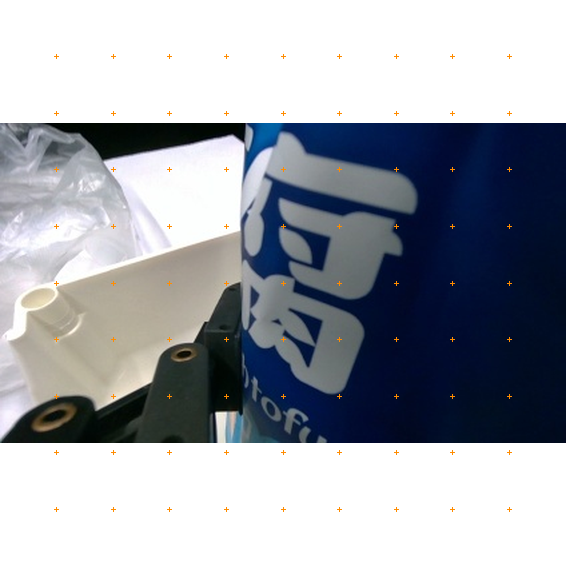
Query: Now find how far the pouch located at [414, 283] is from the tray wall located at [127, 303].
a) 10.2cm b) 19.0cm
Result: b)
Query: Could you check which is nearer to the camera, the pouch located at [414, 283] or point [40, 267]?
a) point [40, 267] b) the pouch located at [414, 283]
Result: b)
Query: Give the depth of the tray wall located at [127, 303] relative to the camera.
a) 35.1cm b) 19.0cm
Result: b)
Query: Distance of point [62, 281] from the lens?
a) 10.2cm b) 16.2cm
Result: b)
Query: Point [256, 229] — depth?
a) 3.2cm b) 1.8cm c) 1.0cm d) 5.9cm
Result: d)
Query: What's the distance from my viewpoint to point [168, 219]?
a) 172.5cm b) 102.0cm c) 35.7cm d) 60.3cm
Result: c)
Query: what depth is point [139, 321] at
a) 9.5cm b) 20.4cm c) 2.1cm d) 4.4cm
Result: b)
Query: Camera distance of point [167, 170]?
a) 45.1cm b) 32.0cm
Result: a)
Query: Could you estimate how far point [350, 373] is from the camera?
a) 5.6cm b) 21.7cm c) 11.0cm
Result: a)
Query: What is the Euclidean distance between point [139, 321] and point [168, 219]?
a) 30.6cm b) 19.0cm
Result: b)
